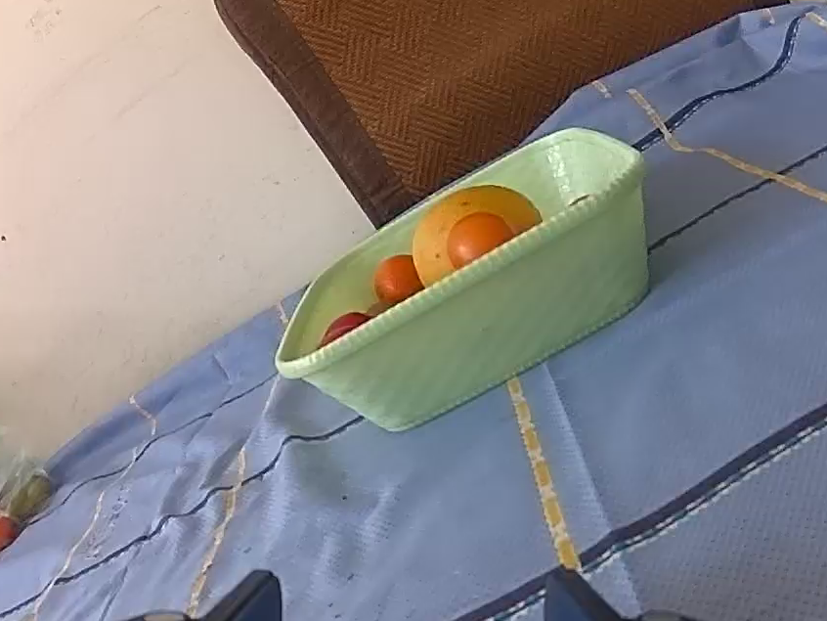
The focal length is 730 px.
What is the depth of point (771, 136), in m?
0.34
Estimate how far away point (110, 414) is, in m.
0.63
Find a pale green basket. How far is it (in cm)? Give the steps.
Position in the image: (574, 273)
Edge pixels: (305, 379), (640, 192)
Size in pixels = sqrt((640 - 305)^2 + (379 - 192)^2) = 384 px
Physical size ≈ 14.8 cm
Distance from the camera = focal length * physical size / size in pixels = 730 * 14.8 / 384 = 28.1 cm
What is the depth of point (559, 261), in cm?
26.0
